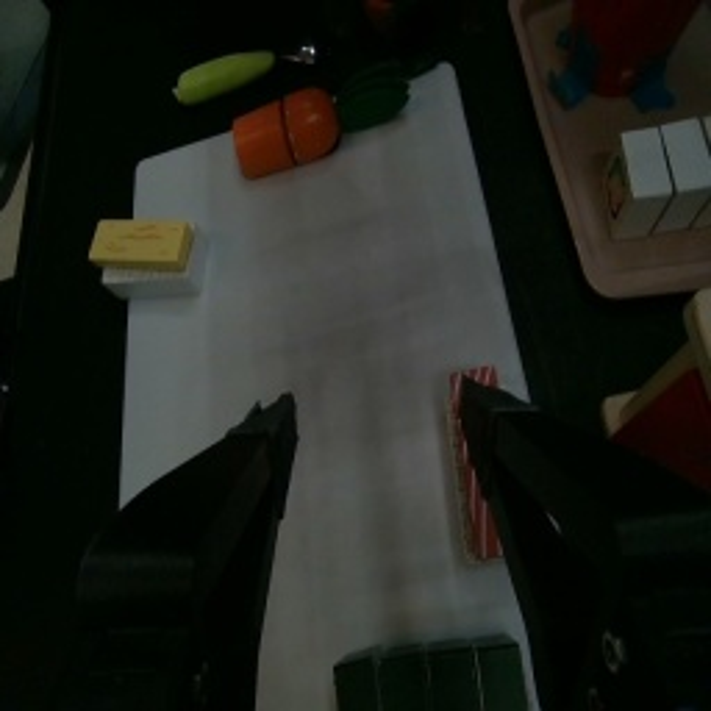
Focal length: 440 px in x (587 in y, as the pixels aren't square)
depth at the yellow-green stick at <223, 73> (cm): 35.4
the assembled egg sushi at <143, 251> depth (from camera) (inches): 11.5
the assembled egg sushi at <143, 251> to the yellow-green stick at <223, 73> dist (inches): 5.5
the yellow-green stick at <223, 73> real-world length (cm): 8.6
